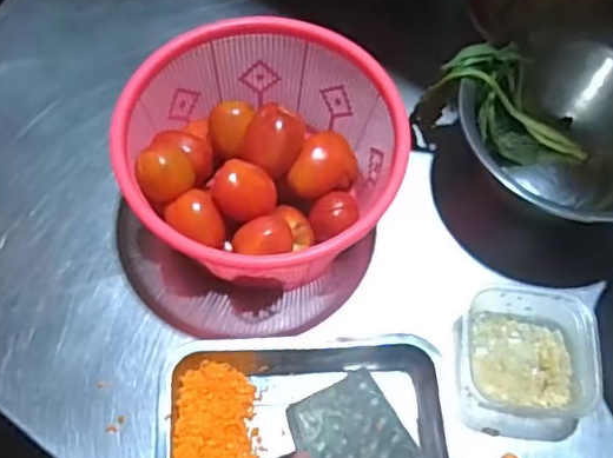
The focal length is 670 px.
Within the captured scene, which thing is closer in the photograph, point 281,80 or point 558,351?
point 558,351

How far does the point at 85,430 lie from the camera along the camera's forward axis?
0.585 m

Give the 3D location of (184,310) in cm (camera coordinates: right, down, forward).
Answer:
(-11.8, 7.9, 63.7)

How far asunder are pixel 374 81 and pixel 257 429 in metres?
0.335

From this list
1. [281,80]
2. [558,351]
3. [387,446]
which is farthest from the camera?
[281,80]

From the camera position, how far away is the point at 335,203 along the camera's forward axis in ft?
2.109

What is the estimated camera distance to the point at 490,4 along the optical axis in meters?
0.756

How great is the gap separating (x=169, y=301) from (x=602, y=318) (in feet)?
1.386

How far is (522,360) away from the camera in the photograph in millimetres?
628

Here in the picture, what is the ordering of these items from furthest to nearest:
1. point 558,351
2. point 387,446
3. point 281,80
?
1. point 281,80
2. point 558,351
3. point 387,446

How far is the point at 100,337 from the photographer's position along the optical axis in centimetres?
62.8

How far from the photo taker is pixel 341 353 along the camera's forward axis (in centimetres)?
62.0

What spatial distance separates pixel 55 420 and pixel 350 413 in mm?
279

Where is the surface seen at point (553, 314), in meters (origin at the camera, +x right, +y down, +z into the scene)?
(0.228, 0.080, 0.624)

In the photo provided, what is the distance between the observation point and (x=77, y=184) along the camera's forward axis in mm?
691

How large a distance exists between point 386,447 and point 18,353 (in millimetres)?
360

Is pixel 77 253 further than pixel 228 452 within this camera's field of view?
Yes

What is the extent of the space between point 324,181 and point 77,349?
11.26 inches

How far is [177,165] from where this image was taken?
0.581m

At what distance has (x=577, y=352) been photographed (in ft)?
2.019

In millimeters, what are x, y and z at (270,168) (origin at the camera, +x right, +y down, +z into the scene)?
(-33, -55, 612)

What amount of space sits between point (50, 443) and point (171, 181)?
25.7cm

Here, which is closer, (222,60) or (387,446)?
(387,446)
